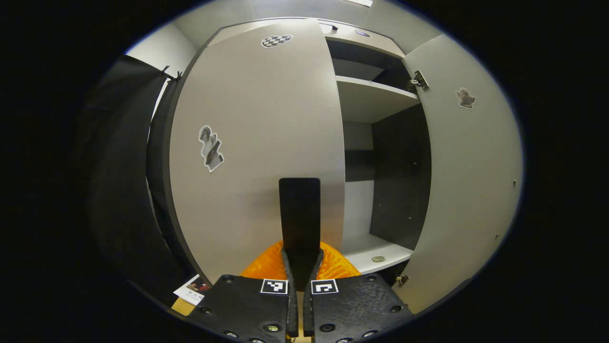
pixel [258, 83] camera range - 6 in
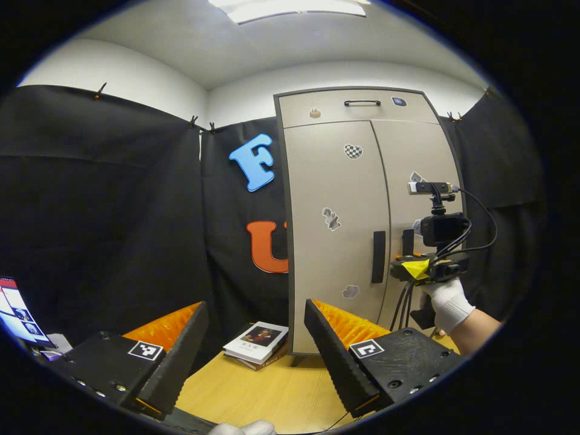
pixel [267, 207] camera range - 41 in
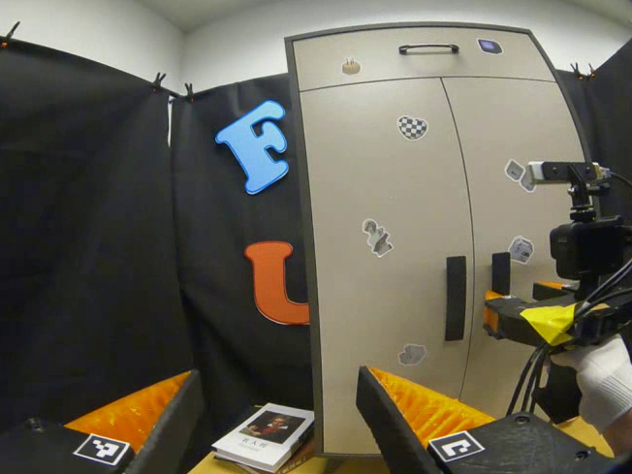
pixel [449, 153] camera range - 19 in
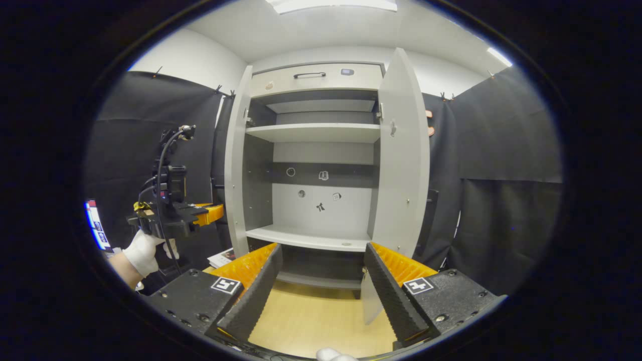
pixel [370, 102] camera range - 22 in
